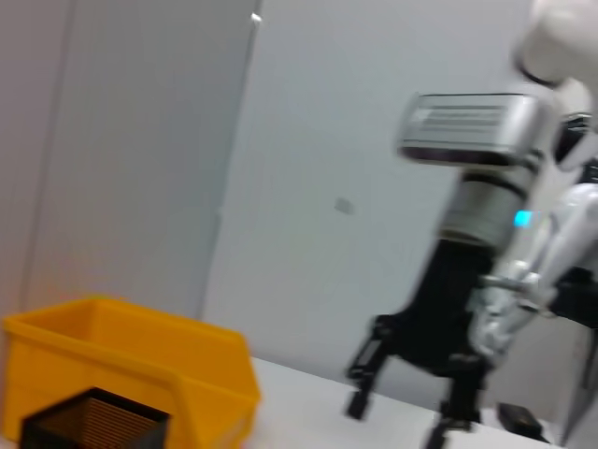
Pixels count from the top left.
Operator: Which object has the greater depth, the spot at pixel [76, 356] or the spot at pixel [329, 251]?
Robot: the spot at pixel [329, 251]
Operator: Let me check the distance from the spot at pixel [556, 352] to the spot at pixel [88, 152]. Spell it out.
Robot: ninety-three inches
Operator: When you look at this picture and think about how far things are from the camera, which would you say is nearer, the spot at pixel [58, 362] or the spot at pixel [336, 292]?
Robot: the spot at pixel [58, 362]
